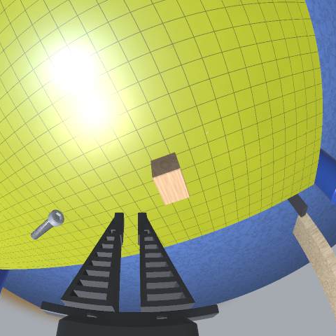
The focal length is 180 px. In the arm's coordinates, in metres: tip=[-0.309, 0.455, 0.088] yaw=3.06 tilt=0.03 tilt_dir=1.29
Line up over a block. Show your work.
Block: pixel (169, 178)
Spot straight below the gripper: (133, 162)
Offset right in the image ≈ 0.038 m
Offset up in the image ≈ 0.002 m
Image right, in the arm's axes = (cos(yaw), sin(yaw)) = (cos(3.06), sin(3.06)) = (-0.997, 0.082)
Image up, in the arm's axes = (-sin(yaw), cos(yaw)) = (-0.082, -0.997)
Move = offset right * image right + offset up * image up = 0.038 * (-0.997, 0.082) + 0.002 * (-0.082, -0.997) = (-0.038, 0.001) m
Target = tip + move = (-0.309, 0.455) + (-0.038, 0.001) = (-0.347, 0.456) m
Length of the move = sqrt((-0.038)^2 + 0.001^2) = 0.038 m
Lined up before moving (within 0.02 m)? 0.038 >= 0.02, so no
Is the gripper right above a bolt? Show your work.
Bolt: pixel (53, 220)
Spot straight below the gripper: (133, 162)
Offset right in the image ≈ -0.121 m
Offset up in the image ≈ -0.085 m
Image right, in the arm's axes = (cos(yaw), sin(yaw)) = (cos(3.06), sin(3.06)) = (-0.997, 0.082)
Image up, in the arm's axes = (-sin(yaw), cos(yaw)) = (-0.082, -0.997)
Move = offset right * image right + offset up * image up = -0.121 * (-0.997, 0.082) + (-0.085) * (-0.082, -0.997) = (0.128, 0.075) m
Target = tip + move = (-0.309, 0.455) + (0.128, 0.075) = (-0.181, 0.530) m
Length of the move = sqrt(0.128^2 + 0.075^2) = 0.148 m
Lined up (within 0.02 m)? 0.148 >= 0.02, so no
